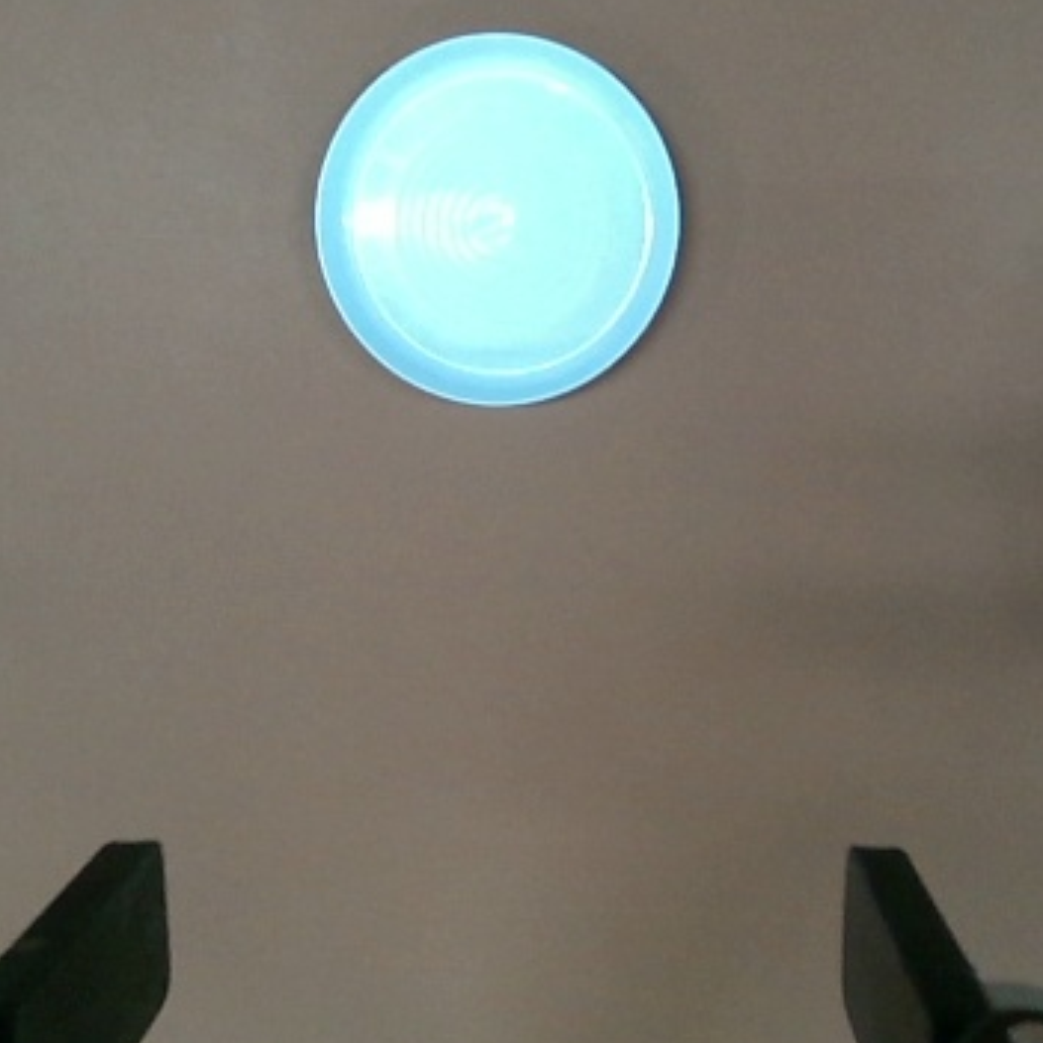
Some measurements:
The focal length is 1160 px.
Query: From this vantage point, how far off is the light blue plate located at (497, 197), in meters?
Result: 0.589m.
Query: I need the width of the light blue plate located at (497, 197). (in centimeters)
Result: 18.6cm.
